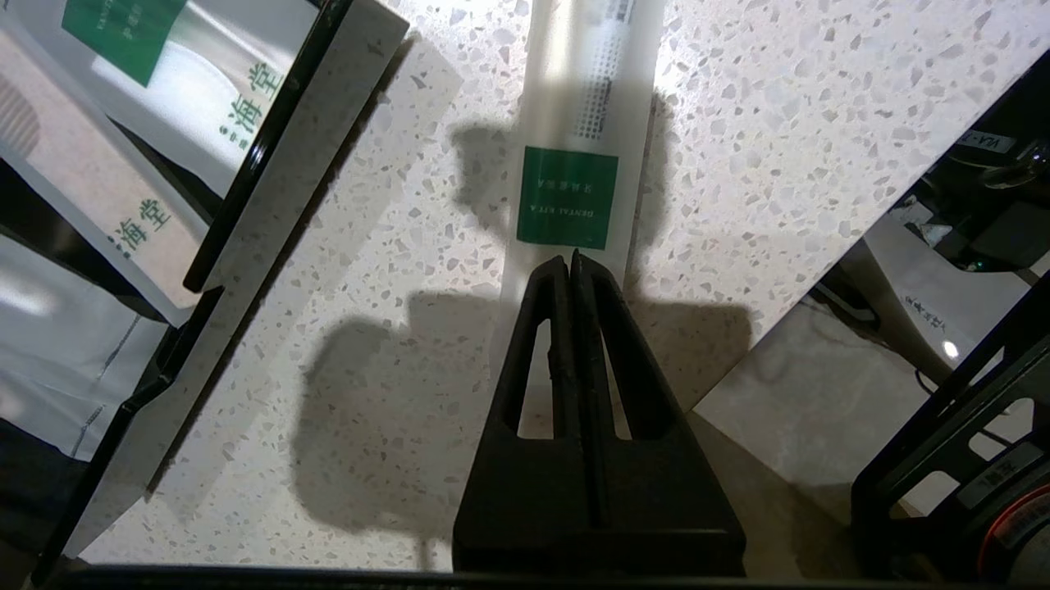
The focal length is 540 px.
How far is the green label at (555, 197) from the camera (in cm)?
16.1
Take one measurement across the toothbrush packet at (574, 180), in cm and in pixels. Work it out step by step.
Physical size ≈ 4.3 cm
Endpoints: (505, 171), (639, 190)
Apparent size = √((639 − 505)² + (190 − 171)²) = 135 px
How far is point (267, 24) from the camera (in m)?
0.147
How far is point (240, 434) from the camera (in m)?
0.212
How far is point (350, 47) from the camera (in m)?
0.132
